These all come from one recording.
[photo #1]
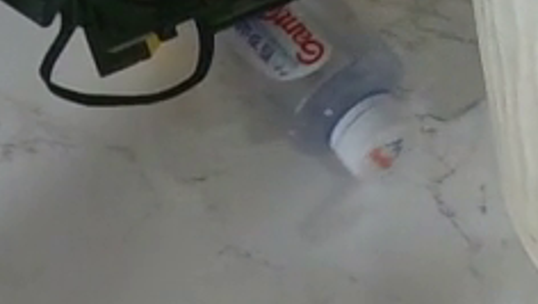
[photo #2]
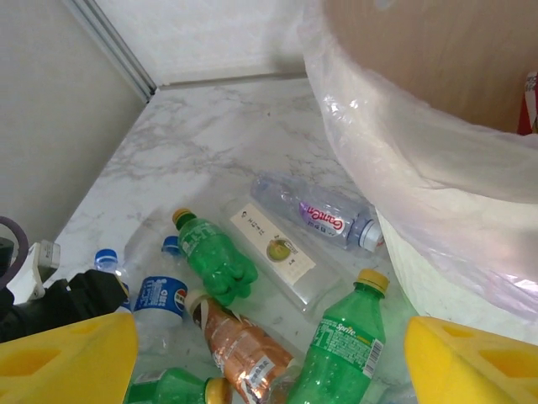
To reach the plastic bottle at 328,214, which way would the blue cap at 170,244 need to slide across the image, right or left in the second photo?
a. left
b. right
b.
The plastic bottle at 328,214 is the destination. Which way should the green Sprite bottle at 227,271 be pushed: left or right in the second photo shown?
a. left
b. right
b.
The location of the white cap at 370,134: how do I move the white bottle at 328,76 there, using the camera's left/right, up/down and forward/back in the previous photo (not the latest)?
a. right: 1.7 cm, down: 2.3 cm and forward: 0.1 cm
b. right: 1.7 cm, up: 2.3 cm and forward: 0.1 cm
a.
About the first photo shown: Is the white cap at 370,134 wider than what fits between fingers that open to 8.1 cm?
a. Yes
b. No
b.
